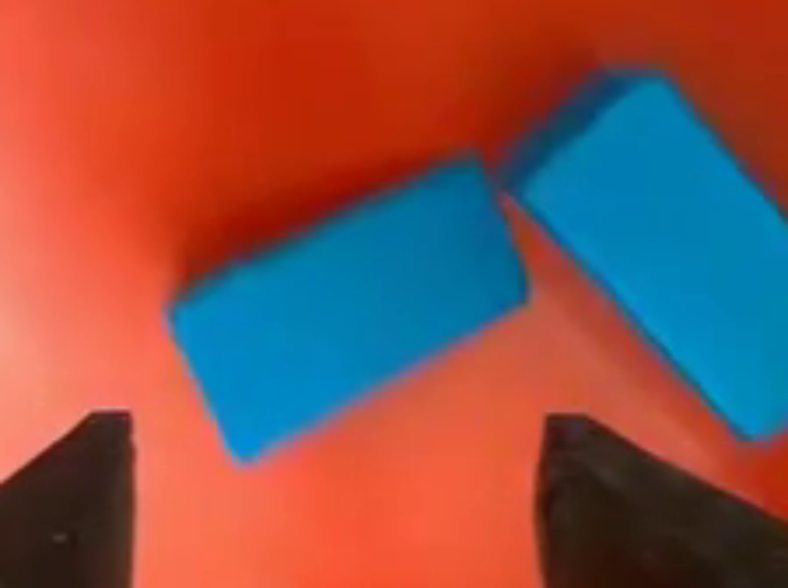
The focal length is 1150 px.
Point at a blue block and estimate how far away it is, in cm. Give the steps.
Position in the image: (302, 327)
Edges: (201, 383), (505, 231)
Size in the image = sqrt((505 - 201)**2 + (383 - 231)**2) = 340 px
Actual size ~ 6.1 cm
Distance = focal length * actual size / size in the image = 1150 * 6.1 / 340 = 20.6 cm
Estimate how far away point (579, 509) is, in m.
0.093
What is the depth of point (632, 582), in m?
0.084
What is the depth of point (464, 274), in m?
0.205
